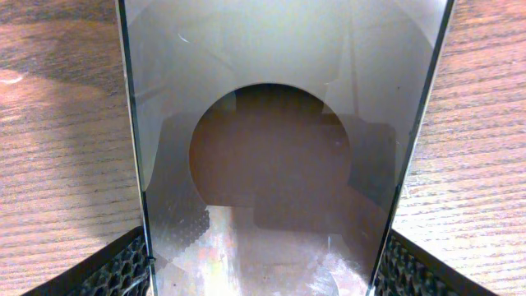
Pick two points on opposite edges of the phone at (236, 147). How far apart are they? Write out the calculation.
True span ≈ 8.6 cm
Edges: (135, 147), (412, 147)
Apparent span = 412 − 135 = 277 px
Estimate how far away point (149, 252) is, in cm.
9.3
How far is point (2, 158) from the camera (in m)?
0.085
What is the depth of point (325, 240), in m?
0.090
